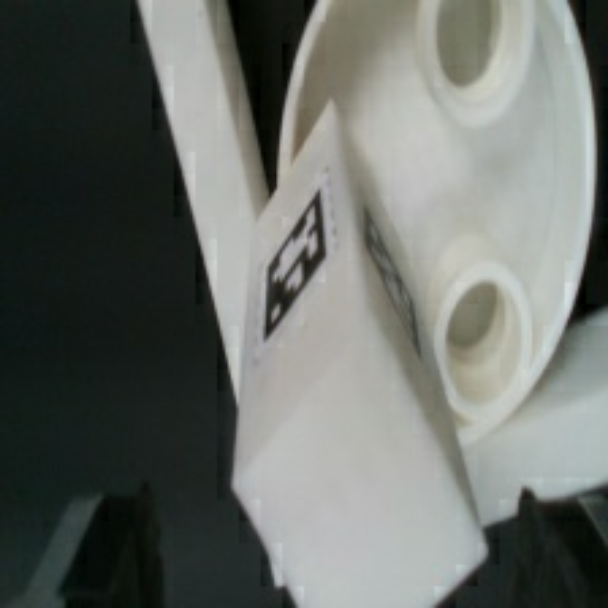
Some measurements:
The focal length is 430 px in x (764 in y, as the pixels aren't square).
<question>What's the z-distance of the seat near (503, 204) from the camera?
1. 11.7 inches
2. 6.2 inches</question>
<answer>2</answer>
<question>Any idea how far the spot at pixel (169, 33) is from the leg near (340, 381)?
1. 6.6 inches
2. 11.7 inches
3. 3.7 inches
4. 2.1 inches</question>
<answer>3</answer>
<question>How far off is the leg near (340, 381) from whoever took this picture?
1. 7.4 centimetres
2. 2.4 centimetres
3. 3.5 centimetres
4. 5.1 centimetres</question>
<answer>1</answer>
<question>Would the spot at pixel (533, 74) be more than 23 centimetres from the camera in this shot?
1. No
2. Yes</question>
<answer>1</answer>
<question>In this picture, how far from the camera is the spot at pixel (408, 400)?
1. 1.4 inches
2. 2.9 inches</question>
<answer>2</answer>
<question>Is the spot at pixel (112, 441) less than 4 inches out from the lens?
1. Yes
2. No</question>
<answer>2</answer>
